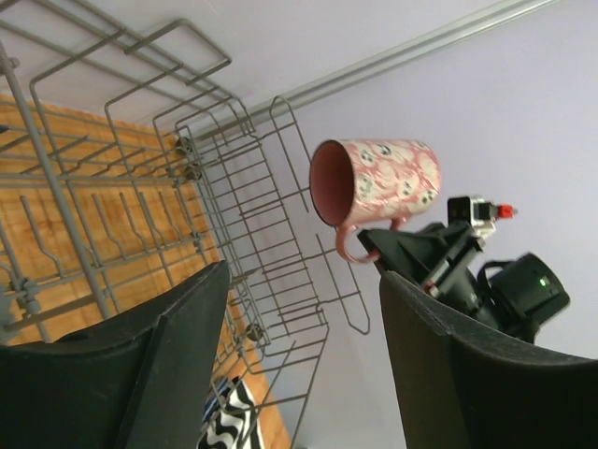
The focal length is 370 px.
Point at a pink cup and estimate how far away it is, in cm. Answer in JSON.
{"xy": [364, 180], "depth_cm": 33.2}
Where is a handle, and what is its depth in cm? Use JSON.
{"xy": [346, 229], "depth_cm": 36.1}
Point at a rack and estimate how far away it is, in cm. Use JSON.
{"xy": [117, 208], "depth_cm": 48.8}
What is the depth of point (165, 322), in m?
0.085
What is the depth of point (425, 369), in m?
0.090
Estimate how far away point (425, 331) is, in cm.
9.0
